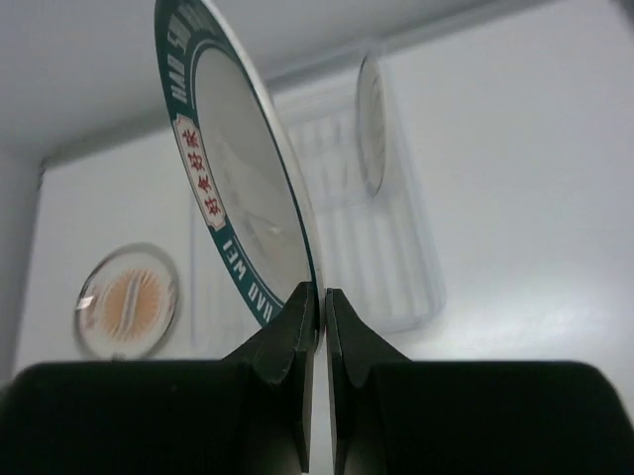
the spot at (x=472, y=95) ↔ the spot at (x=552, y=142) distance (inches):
6
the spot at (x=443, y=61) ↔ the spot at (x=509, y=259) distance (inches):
14
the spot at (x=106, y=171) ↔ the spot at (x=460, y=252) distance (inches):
27
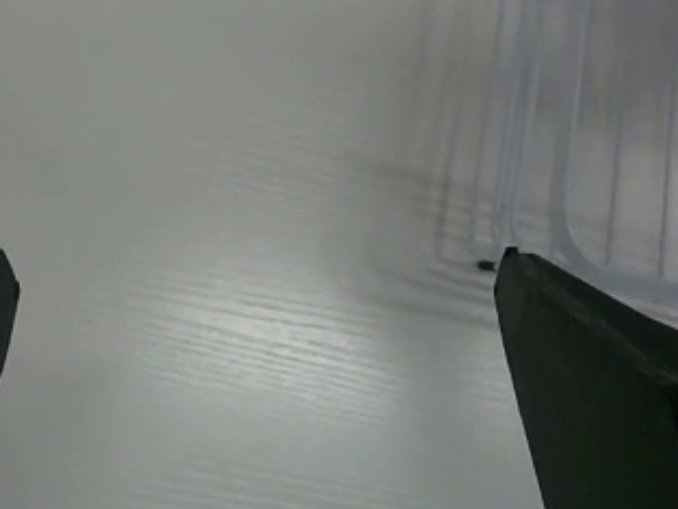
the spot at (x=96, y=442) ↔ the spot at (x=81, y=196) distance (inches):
4
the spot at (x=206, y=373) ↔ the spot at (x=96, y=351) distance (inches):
2
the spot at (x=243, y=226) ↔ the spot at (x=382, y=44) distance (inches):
5
